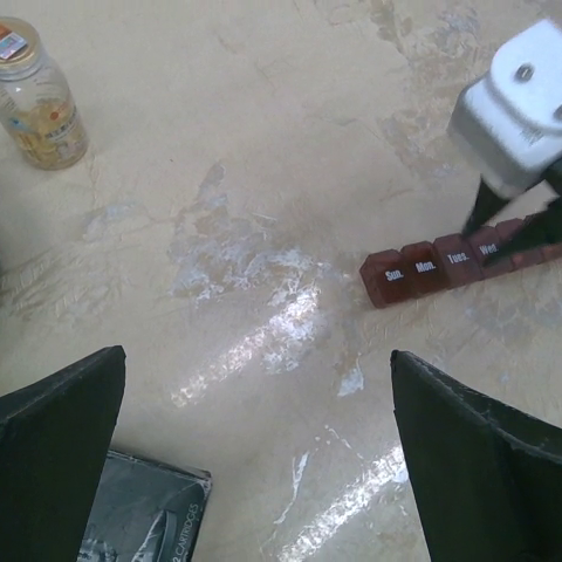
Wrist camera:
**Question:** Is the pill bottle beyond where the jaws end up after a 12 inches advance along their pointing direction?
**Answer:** nope

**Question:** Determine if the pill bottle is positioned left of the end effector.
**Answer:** yep

